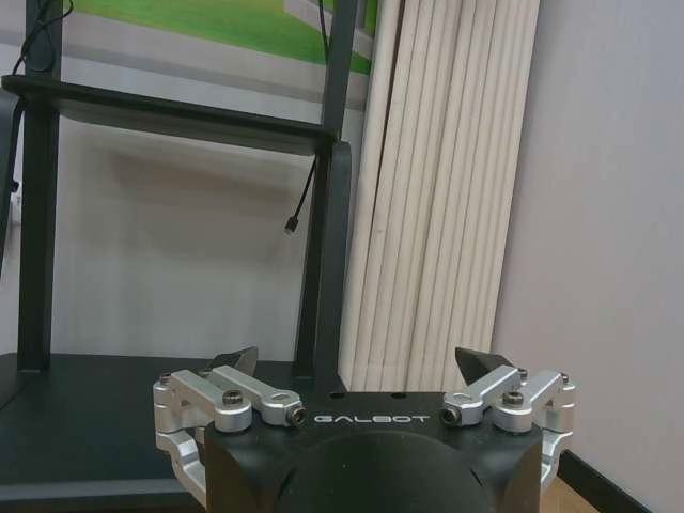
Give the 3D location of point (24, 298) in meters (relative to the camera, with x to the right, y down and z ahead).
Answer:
(-0.571, 0.069, 0.755)

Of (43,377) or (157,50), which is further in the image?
(157,50)

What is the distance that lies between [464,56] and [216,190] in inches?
23.95

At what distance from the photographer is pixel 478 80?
89.2cm

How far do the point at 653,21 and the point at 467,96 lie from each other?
32.3cm

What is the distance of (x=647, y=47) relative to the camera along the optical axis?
713 millimetres

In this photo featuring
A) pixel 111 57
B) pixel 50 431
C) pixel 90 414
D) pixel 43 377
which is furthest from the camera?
pixel 111 57

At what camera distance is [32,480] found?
0.524m

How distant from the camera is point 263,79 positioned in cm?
91.8

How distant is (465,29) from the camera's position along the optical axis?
87.0cm

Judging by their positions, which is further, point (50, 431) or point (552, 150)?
point (552, 150)

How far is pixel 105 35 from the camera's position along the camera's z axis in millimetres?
826

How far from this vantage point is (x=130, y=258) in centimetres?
90.8

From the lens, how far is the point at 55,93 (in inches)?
22.82

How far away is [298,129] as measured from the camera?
658 millimetres

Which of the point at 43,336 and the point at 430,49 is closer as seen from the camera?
the point at 43,336

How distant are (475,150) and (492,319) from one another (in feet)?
1.294

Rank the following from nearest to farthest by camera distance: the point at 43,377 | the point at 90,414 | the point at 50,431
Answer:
the point at 50,431, the point at 90,414, the point at 43,377

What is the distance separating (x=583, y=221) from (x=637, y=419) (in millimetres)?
361

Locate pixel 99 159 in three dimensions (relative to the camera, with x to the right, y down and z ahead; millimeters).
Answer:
(-492, -210, 860)

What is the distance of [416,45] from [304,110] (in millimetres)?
277

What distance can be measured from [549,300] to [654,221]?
25.3 cm

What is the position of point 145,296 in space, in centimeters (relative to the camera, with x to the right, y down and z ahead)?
(-42.6, 8.0, 92.9)
